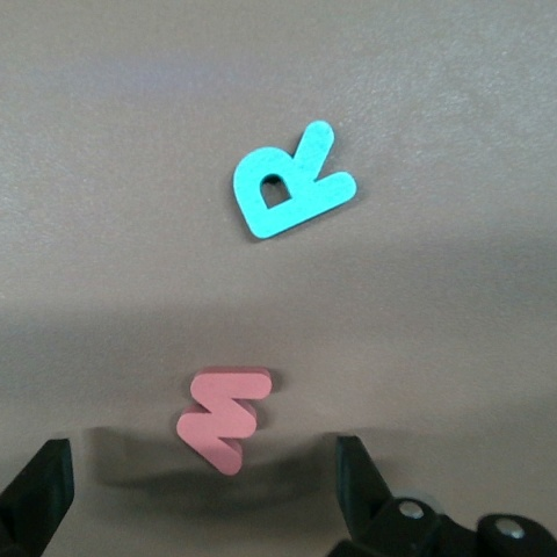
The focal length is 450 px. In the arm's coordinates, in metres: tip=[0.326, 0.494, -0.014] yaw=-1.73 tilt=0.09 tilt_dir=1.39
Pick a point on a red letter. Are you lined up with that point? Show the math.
Red letter: at (225, 417)
Where the gripper would land: (204, 443)
Gap right in the image: about 0.009 m
Gap up in the image: about 0.017 m
Image right, in the arm's axes = (cos(yaw), sin(yaw)) = (cos(-1.73), sin(-1.73)) = (-0.159, -0.987)
Image up, in the arm's axes = (-sin(yaw), cos(yaw)) = (0.987, -0.159)
Move = gap right * image right + gap up * image up = 0.009 * (-0.159, -0.987) + 0.017 * (0.987, -0.159) = (0.015, -0.012) m
New position = tip + move = (0.326, 0.494) + (0.015, -0.012) = (0.341, 0.482) m
Distance to move = sqrt(0.015^2 + (-0.012)^2) = 0.019 m
Lined up (within 0.02 m)? 0.019 < 0.02, so yes
